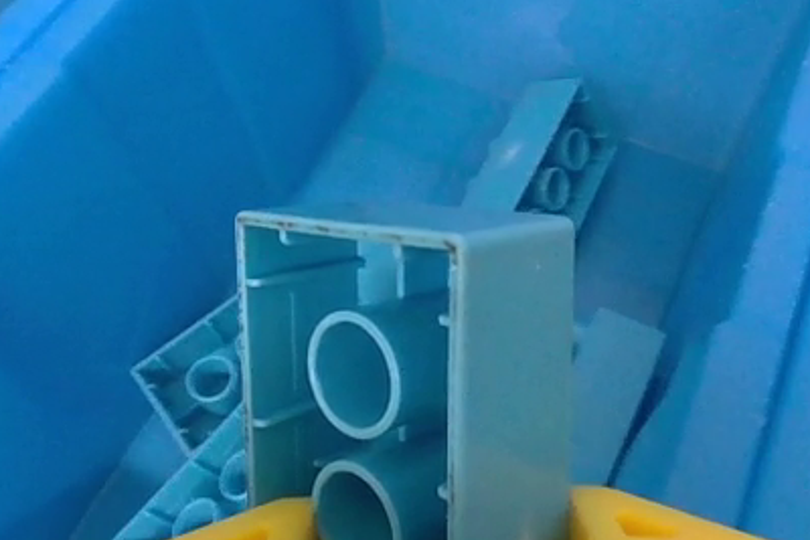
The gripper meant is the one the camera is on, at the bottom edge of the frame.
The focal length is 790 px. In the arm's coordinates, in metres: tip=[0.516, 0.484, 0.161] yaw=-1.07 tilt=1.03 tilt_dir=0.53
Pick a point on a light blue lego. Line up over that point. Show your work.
Light blue lego: pixel (412, 407)
Going straight down, the gripper lands at: (443, 530)
Error right in the picture ≈ -0.001 m
Error up in the picture ≈ 0.006 m
Picture right, in the arm's axes = (cos(yaw), sin(yaw)) = (cos(-1.07), sin(-1.07)) = (0.480, -0.877)
Picture up, in the arm's axes = (-sin(yaw), cos(yaw)) = (0.877, 0.480)
Move = error right · picture right + error up · picture up = -0.001 · (0.480, -0.877) + 0.006 · (0.877, 0.480) = (0.005, 0.004) m
Goal = tip + move = (0.516, 0.484) + (0.005, 0.004) = (0.521, 0.488) m
Length of the move = √(0.005² + 0.004²) = 0.006 m
Lined up before moving (within 0.02 m)? 0.006 < 0.02, so yes
